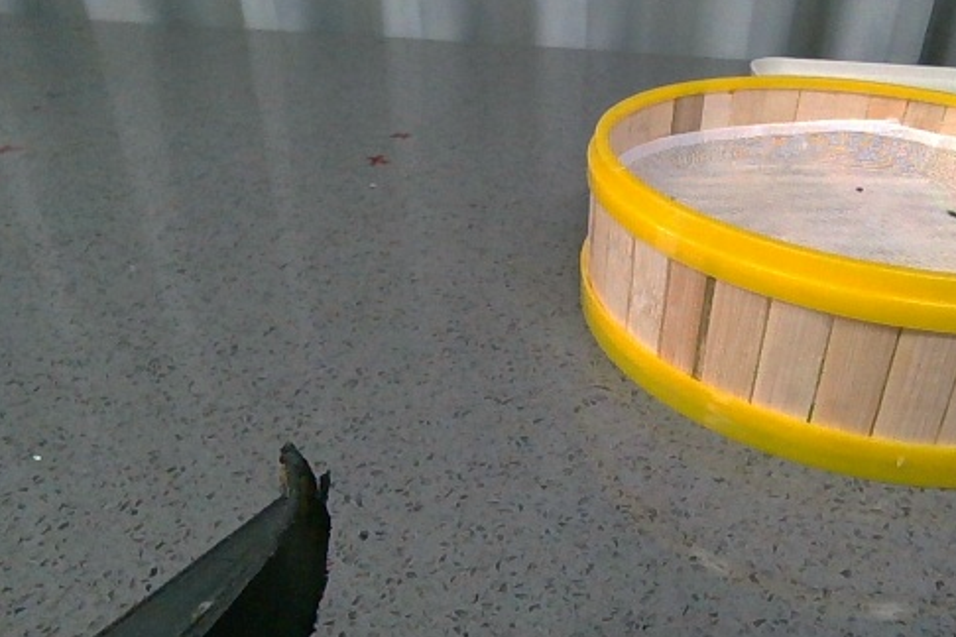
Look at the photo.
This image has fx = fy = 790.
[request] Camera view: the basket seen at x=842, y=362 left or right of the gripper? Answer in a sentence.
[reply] In this image, the basket seen at x=842, y=362 sits on the gripper's right.
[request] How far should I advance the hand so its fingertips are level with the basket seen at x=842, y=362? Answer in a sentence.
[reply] The approach-axis offset between the TCP and the basket seen at x=842, y=362 is 10.5 centimetres.
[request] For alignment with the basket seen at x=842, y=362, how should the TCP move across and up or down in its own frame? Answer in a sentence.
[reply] The alignment correction needed for the basket seen at x=842, y=362 in the end effector's frame is 6.3 centimetres right and 4.1 centimetres down.
